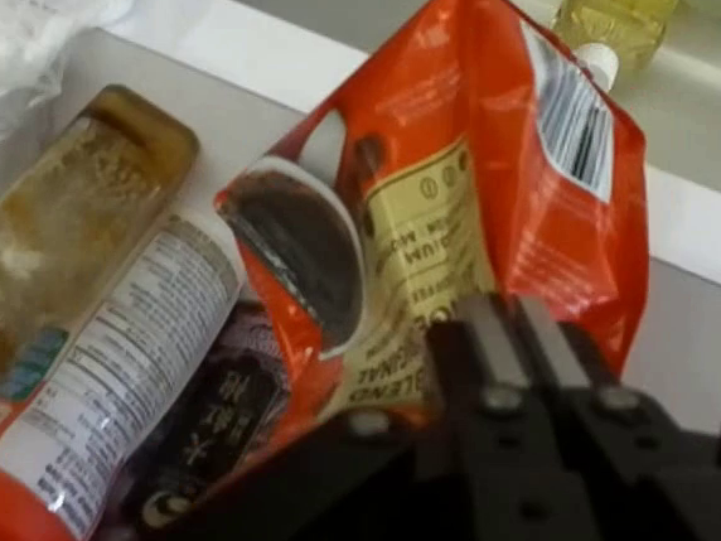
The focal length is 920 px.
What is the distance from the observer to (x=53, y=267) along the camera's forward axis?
0.940 ft

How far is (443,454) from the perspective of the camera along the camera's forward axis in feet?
0.41

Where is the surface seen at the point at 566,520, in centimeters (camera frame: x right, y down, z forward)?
(2.1, 2.6, 9.8)

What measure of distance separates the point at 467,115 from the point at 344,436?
0.274 ft

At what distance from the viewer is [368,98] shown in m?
0.19

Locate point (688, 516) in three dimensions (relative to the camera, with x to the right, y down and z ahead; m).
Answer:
(0.035, 0.026, 0.100)

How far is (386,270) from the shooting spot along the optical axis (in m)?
0.18

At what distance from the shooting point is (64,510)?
0.942 ft

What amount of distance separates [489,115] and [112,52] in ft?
0.59

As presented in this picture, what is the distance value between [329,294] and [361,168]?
2.6 centimetres

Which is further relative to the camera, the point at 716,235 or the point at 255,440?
the point at 255,440

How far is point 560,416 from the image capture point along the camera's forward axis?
0.13 m

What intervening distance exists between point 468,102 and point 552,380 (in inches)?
2.53

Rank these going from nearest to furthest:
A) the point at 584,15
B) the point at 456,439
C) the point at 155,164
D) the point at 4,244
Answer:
the point at 456,439 → the point at 4,244 → the point at 155,164 → the point at 584,15

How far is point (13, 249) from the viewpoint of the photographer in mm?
282

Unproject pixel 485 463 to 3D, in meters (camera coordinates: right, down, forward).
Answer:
(0.015, 0.023, 0.110)

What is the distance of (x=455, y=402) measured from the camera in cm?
13.4

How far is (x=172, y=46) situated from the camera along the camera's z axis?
0.31 meters

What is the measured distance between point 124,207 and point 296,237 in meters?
0.13

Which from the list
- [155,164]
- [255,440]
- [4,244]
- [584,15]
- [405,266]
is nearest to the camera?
[405,266]

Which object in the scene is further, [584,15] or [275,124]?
[584,15]

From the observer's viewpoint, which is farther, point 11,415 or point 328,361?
point 11,415

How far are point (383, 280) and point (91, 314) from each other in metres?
0.17
